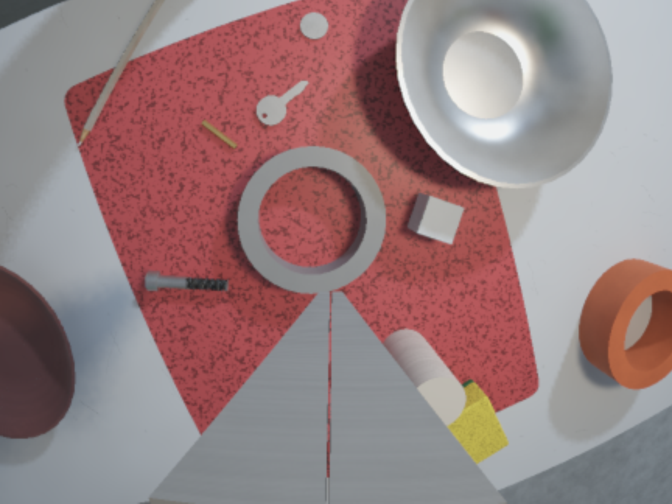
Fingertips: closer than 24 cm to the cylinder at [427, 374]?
Yes.
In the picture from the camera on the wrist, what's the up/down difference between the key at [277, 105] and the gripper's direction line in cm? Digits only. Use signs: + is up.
3.9
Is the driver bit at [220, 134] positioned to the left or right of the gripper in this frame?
left
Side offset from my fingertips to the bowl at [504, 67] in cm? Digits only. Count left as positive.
-13.6
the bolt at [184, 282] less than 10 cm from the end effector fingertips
No.
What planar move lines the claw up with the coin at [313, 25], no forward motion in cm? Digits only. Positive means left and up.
1.4, 9.7
